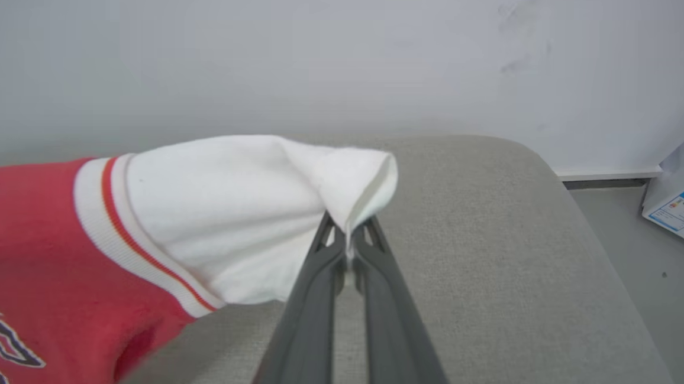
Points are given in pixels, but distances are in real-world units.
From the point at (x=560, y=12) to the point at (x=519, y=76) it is 10.9cm.
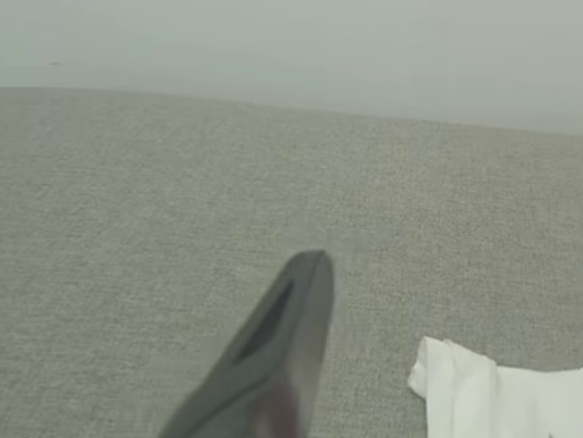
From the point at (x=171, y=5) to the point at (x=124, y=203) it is 33.4cm.
